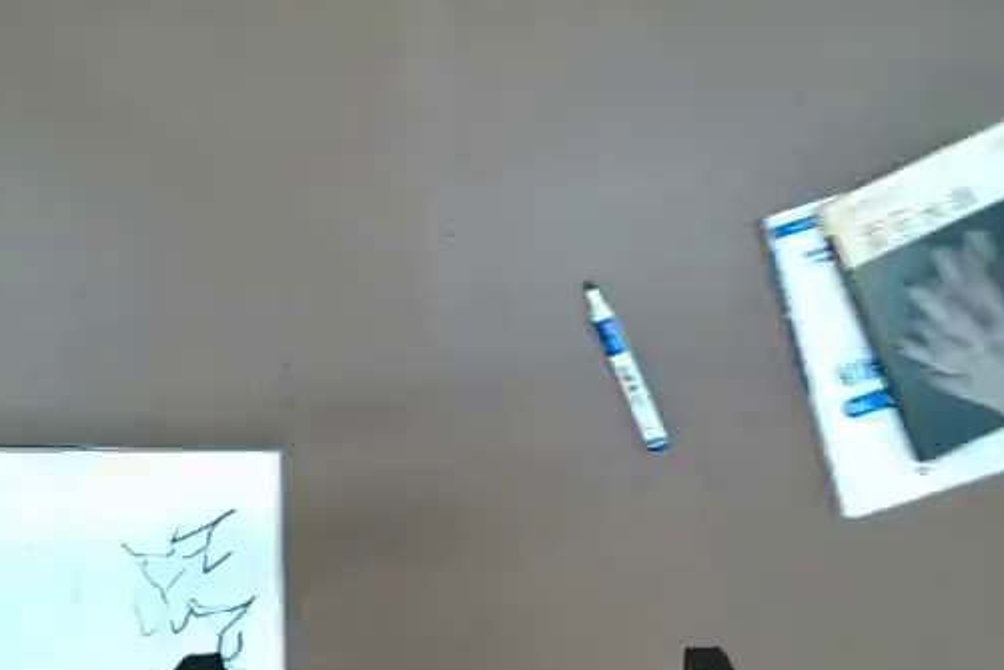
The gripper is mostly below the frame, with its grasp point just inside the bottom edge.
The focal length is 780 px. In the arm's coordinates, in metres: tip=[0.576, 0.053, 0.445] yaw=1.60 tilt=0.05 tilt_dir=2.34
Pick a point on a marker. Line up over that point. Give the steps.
Marker: pixel (604, 317)
Where the gripper would land: (477, 407)
Offset right in the image ≈ 0.095 m
Offset up in the image ≈ 0.065 m
Image right, in the arm's axes = (cos(yaw), sin(yaw)) = (cos(1.60), sin(1.60)) = (-0.029, 1.000)
Image up, in the arm's axes = (-sin(yaw), cos(yaw)) = (-1.000, -0.029)
Move = offset right · image right + offset up · image up = 0.095 · (-0.029, 1.000) + 0.065 · (-1.000, -0.029) = (-0.068, 0.093) m
Target = tip + move = (0.576, 0.053) + (-0.068, 0.093) = (0.508, 0.146) m
Length of the move = √((-0.068)² + 0.093²) = 0.115 m
Lined up before moving (within 0.02 m)? 0.115 ≥ 0.02, so no
